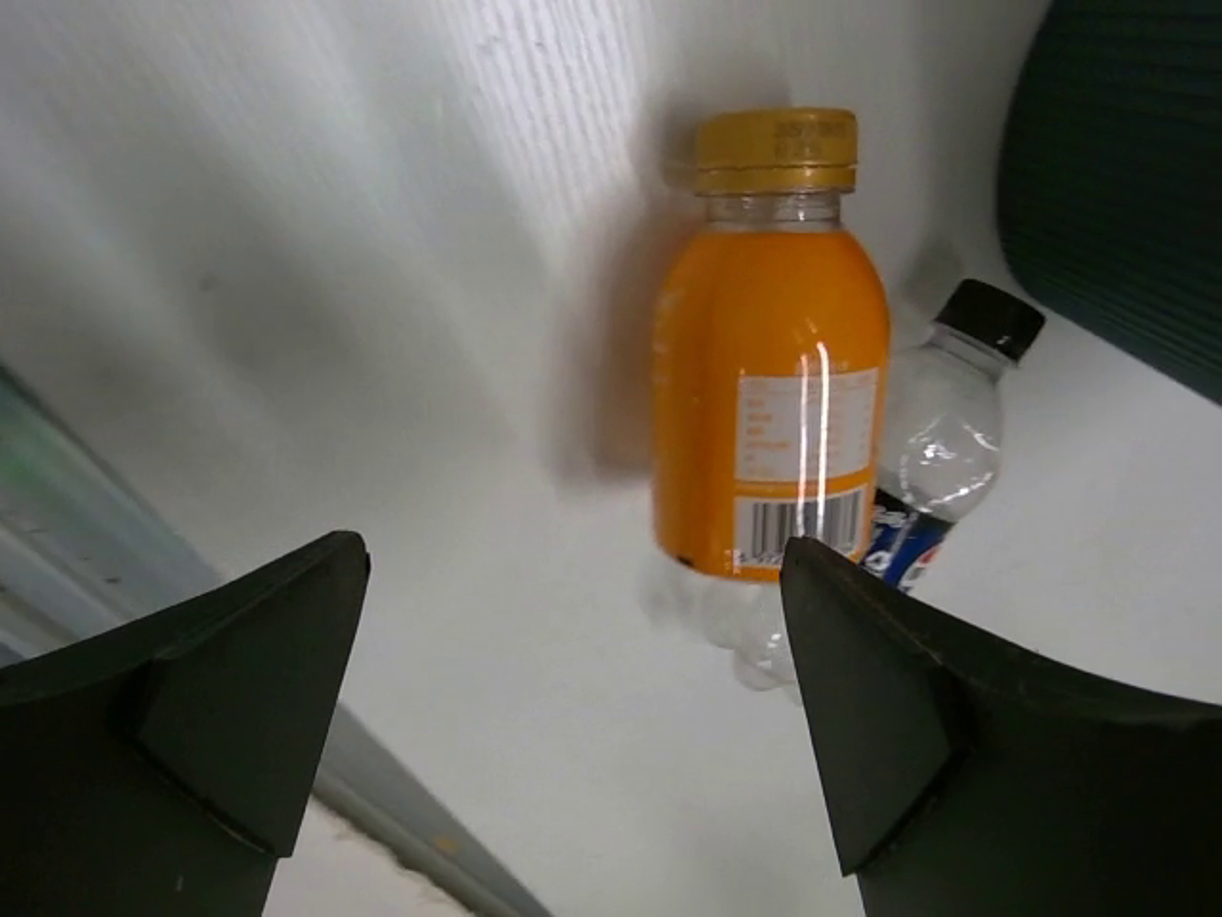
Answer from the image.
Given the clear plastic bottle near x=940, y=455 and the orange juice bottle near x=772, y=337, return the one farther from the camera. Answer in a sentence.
When the clear plastic bottle near x=940, y=455 and the orange juice bottle near x=772, y=337 are compared by camera distance, the farther is the clear plastic bottle.
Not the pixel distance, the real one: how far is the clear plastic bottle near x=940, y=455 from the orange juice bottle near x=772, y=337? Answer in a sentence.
The clear plastic bottle near x=940, y=455 and the orange juice bottle near x=772, y=337 are 0.093 meters apart.
